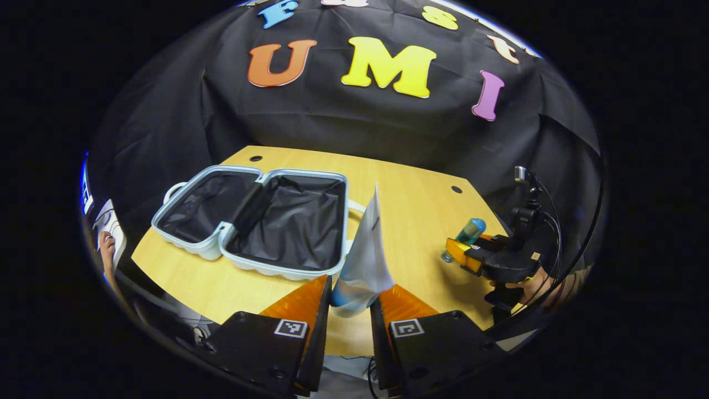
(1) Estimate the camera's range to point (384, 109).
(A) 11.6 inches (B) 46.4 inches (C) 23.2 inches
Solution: C
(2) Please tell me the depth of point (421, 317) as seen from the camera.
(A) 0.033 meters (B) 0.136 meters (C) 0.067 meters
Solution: C
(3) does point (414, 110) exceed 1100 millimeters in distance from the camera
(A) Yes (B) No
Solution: B
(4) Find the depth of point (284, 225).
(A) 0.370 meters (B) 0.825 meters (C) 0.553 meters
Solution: A
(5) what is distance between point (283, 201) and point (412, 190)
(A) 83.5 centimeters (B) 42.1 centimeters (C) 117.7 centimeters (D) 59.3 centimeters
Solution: B
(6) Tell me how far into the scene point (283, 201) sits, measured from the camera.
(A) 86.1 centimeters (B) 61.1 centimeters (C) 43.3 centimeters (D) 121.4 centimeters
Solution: C
